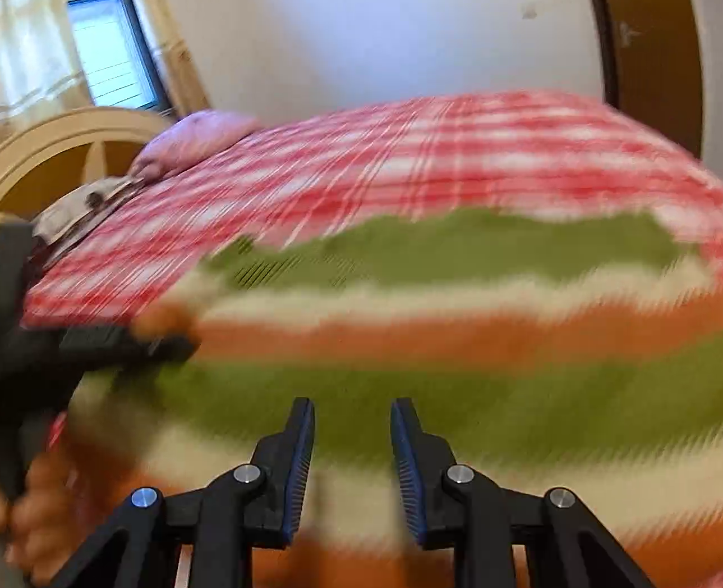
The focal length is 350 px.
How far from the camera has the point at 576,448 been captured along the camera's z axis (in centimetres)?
10.9

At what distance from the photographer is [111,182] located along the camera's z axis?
97.5 cm

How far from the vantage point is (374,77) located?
6.254 feet

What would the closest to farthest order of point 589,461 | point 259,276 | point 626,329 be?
1. point 589,461
2. point 626,329
3. point 259,276

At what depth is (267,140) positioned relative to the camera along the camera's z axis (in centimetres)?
108.0

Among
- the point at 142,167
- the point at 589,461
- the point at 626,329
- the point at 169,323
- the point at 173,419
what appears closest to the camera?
the point at 589,461

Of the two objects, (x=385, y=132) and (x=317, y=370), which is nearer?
(x=317, y=370)

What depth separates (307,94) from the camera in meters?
2.053

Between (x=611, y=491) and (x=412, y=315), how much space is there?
0.133m

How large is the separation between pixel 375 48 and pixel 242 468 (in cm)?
234.1

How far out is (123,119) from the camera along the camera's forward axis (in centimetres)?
123.8

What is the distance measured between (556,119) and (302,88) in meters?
1.961

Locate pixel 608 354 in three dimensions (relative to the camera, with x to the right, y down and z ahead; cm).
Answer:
(11.9, 2.7, 13.3)

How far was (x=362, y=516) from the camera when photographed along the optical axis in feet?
0.373

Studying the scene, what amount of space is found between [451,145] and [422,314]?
426 mm

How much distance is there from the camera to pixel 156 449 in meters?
0.149

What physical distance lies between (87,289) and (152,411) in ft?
1.507

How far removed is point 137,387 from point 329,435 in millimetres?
133

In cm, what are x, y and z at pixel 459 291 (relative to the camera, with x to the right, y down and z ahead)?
(5.6, -0.2, 19.3)

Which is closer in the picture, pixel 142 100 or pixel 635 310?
pixel 635 310

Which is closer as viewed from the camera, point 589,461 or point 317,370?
point 589,461

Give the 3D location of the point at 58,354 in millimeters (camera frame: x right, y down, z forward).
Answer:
(-136, 24, 108)

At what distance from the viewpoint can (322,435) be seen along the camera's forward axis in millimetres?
145
